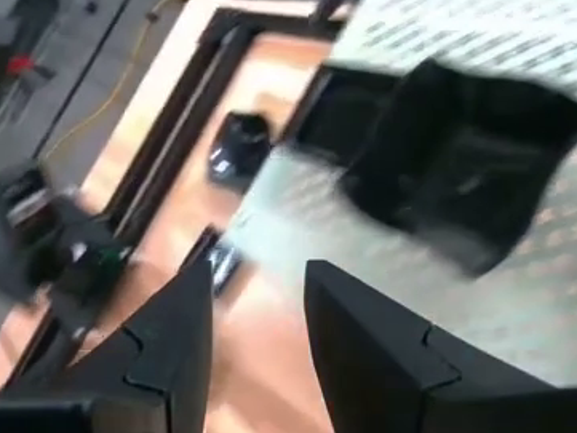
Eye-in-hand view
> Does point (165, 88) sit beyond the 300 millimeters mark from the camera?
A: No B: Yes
B
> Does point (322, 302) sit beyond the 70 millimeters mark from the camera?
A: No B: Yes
B
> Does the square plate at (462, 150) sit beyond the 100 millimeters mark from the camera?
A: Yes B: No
A
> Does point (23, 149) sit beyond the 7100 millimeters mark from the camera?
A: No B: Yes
A
